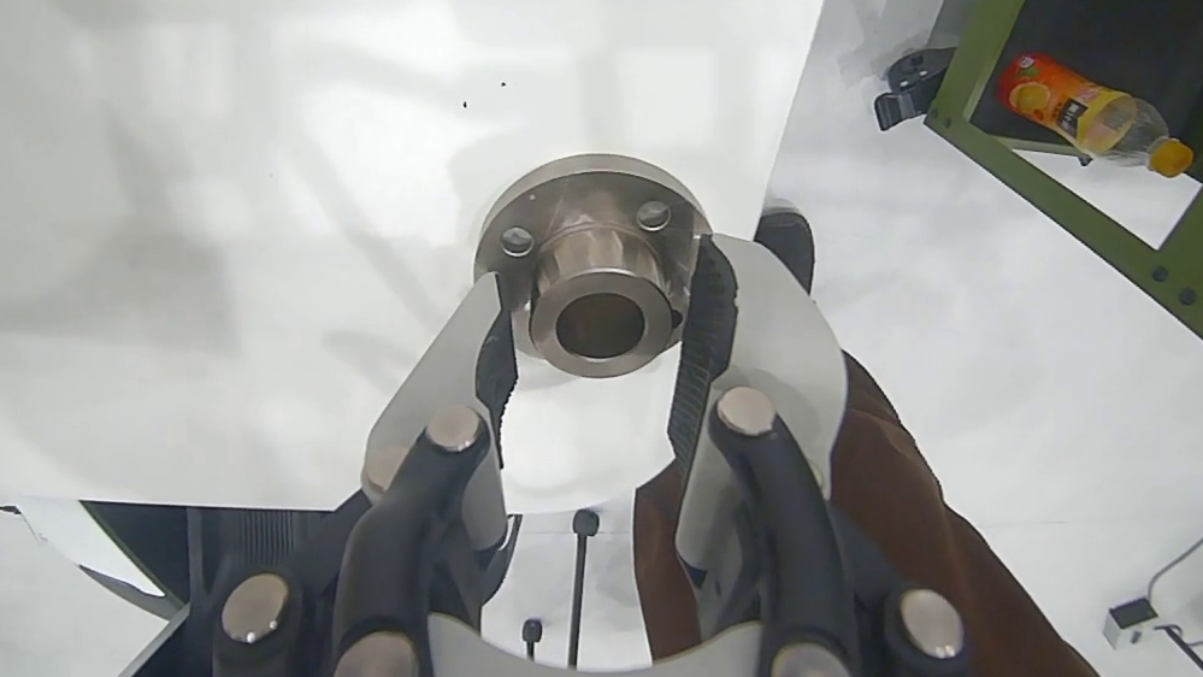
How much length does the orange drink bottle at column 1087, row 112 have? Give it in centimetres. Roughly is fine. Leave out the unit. 19
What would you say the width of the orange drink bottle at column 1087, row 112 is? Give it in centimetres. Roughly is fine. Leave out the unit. 6
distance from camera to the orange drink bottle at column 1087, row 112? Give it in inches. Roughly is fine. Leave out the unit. 21
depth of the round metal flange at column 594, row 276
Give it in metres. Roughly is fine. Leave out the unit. 0.11
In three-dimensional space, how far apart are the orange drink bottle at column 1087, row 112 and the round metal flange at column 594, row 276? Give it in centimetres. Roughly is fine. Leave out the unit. 64
